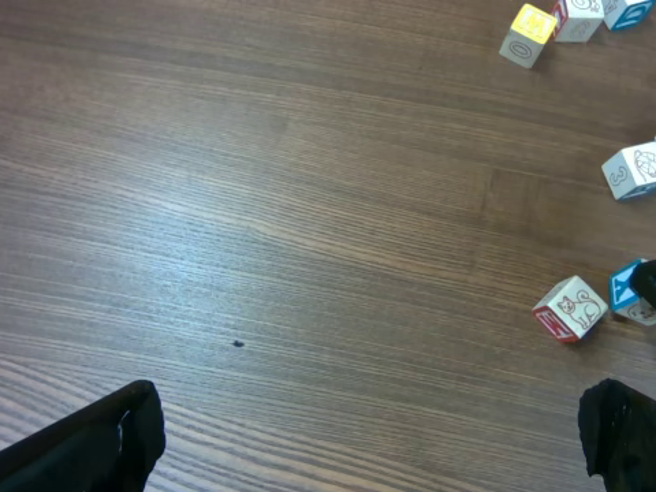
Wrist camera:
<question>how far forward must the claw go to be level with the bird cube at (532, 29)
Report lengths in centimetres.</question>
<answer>I'd say 31.5 cm.</answer>
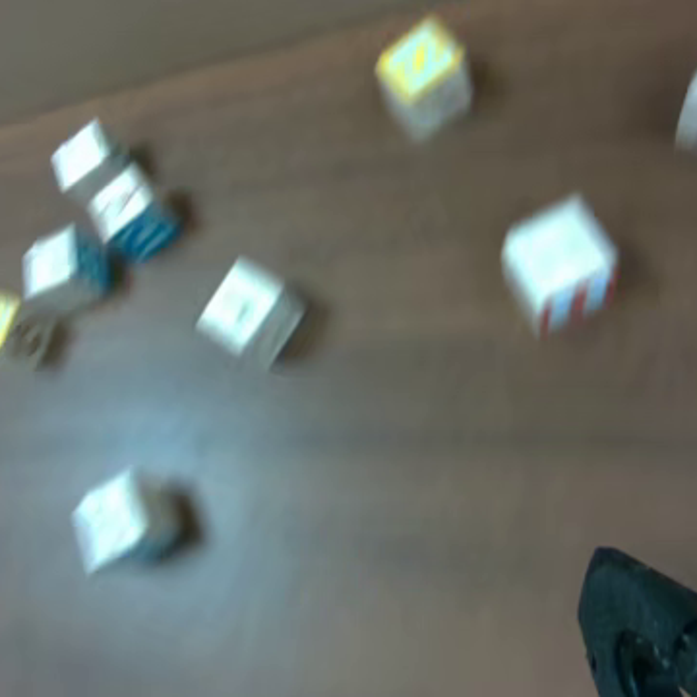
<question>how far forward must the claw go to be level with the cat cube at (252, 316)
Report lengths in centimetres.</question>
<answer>I'd say 18.3 cm.</answer>
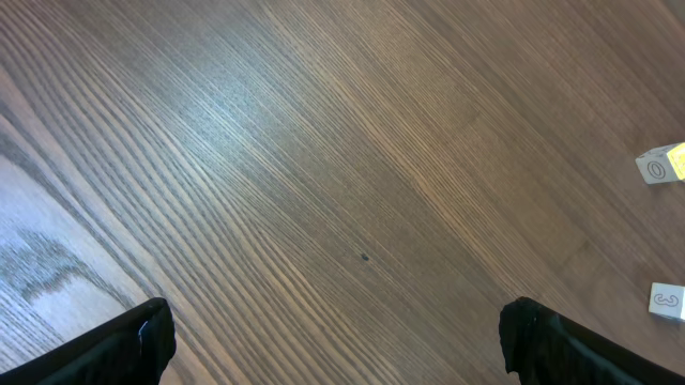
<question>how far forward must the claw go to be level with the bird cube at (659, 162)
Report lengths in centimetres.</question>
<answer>I'd say 25.1 cm.</answer>
